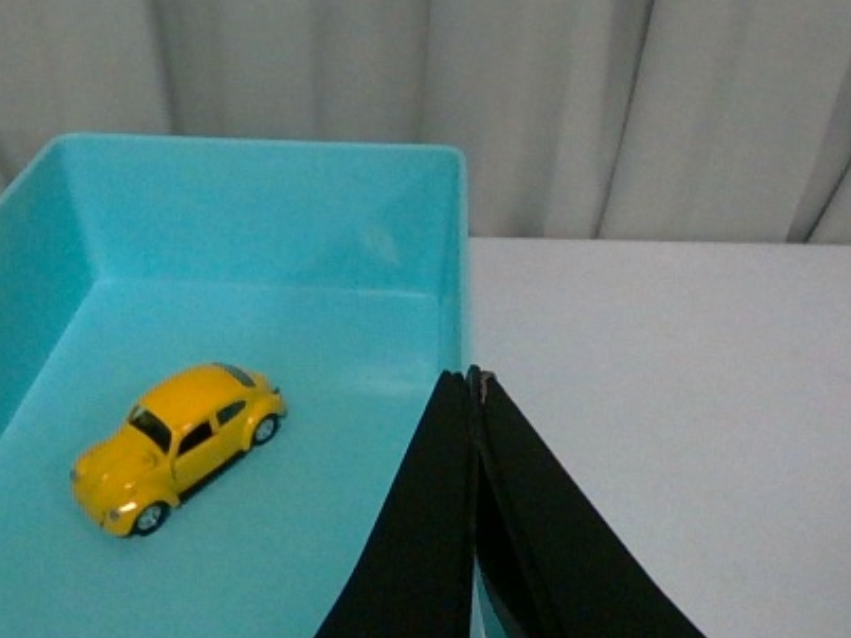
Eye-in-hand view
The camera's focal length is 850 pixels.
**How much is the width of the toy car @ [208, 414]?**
Somewhere near 0.046 m.

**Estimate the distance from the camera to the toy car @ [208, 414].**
Depth: 0.382 m.

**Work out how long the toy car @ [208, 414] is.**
Best guess, 0.097 m.

